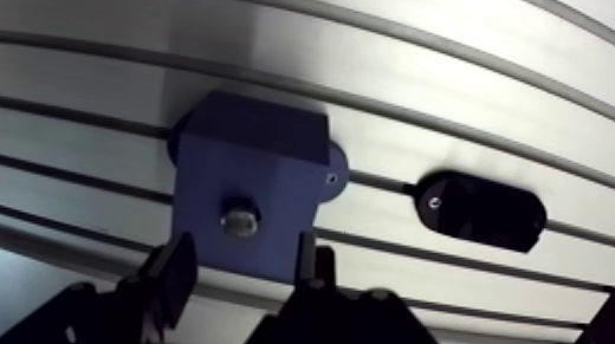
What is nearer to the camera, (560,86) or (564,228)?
(560,86)

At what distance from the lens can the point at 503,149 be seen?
0.946ft

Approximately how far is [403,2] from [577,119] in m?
0.15

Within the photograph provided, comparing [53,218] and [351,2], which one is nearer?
[351,2]

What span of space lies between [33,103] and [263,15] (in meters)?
0.18

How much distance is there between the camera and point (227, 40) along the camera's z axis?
258mm

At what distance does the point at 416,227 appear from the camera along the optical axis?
1.034 ft

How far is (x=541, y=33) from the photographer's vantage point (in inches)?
9.72

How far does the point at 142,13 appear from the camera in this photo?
25.0 cm

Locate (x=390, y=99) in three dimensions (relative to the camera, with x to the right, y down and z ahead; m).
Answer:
(0.051, -0.044, 0.272)

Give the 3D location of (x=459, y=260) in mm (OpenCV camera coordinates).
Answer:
(118, 68, 335)

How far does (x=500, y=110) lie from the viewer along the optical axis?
272 millimetres

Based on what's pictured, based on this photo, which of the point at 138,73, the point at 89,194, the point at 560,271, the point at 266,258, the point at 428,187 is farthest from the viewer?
the point at 560,271

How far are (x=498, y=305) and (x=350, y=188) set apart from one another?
17.5cm

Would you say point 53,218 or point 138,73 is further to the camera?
point 53,218

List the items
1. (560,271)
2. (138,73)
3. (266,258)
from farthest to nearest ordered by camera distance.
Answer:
(560,271)
(138,73)
(266,258)

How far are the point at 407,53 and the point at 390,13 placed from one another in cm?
2.7

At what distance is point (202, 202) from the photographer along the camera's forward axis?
0.750ft

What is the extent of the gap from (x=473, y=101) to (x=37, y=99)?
11.59 inches

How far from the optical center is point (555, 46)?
0.25 meters

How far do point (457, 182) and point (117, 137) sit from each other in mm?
230

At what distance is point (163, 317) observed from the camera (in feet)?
0.45

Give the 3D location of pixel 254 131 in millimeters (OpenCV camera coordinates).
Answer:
(-27, -21, 231)
